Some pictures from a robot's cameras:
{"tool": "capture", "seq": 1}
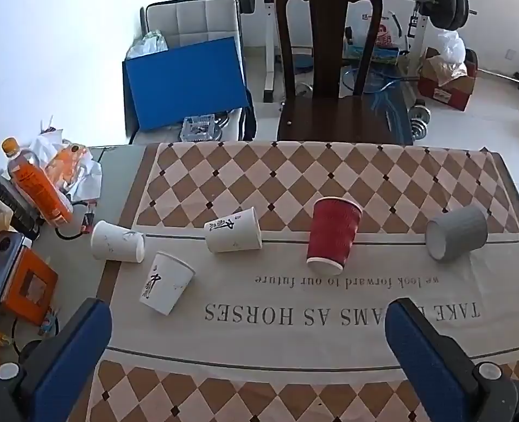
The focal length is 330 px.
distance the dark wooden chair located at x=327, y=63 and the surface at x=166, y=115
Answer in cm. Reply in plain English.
Approximately 68.0 cm.
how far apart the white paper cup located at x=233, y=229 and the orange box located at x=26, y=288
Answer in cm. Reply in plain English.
Approximately 38.7 cm.
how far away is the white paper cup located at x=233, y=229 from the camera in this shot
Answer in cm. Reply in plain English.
The depth is 54.5 cm.
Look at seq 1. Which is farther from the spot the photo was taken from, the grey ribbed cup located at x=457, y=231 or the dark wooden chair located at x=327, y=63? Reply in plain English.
The dark wooden chair.
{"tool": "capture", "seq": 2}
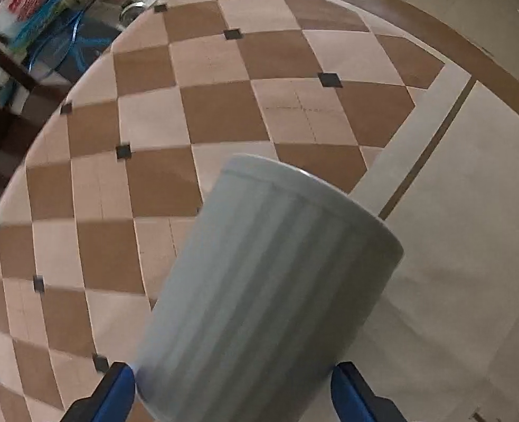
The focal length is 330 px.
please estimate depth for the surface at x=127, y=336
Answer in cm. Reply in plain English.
Depth: 18.1 cm.
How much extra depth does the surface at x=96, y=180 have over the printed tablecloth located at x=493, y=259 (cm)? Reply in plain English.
It's 5.5 cm farther away.
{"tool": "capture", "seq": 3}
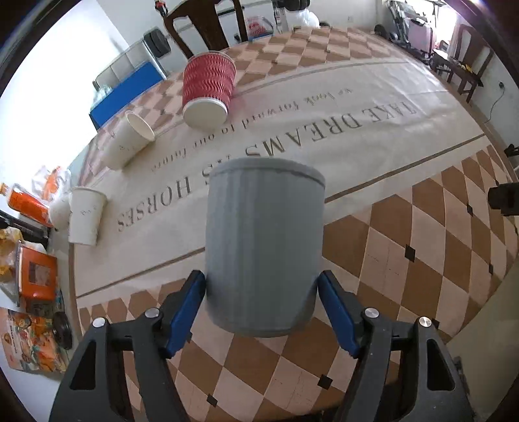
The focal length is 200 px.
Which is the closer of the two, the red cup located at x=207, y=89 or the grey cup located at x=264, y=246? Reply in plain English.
The grey cup, it seems.
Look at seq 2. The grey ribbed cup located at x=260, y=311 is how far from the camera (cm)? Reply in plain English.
Roughly 9.0 cm.
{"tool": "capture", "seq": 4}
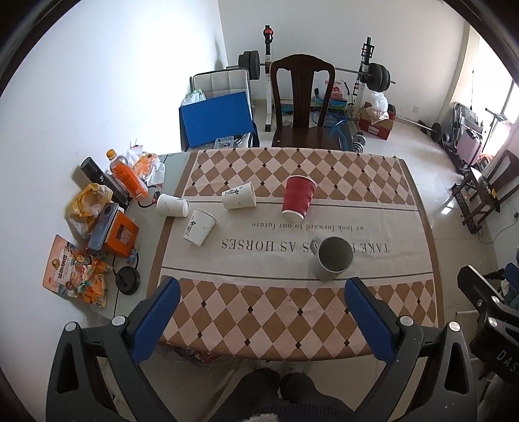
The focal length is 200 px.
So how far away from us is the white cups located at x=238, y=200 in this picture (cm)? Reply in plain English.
I'd estimate 55.2 cm.
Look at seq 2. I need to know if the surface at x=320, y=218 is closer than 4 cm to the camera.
no
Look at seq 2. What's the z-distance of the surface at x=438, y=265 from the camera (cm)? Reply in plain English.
It's 16.2 cm away.
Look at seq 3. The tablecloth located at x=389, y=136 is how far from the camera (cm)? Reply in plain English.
It's about 19.6 cm away.
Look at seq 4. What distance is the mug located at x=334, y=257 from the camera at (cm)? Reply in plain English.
45.7 cm.
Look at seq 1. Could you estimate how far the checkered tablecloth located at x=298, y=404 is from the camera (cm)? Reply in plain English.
Close to 43.2 cm.
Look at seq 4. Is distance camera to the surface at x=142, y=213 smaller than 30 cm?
no
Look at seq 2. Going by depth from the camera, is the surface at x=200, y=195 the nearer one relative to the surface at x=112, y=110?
yes
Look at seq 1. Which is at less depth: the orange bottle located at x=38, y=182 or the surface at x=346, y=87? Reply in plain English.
The orange bottle located at x=38, y=182, it seems.
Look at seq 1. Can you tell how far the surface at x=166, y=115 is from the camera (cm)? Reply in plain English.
I'd estimate 120.1 cm.
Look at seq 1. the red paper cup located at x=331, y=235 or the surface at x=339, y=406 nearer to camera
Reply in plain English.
Should be the surface at x=339, y=406.
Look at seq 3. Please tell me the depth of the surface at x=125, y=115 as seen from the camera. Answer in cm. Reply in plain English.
Somewhere near 23.5 cm.
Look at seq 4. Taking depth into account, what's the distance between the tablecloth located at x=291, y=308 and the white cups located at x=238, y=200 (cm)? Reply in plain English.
I'd say 32.0 cm.
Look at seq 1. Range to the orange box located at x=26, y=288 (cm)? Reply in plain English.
That's 46.9 cm.
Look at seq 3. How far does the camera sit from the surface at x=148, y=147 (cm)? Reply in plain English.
I'd estimate 29.1 cm.
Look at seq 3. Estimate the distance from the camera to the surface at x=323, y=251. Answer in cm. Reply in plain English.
Roughly 17.4 cm.
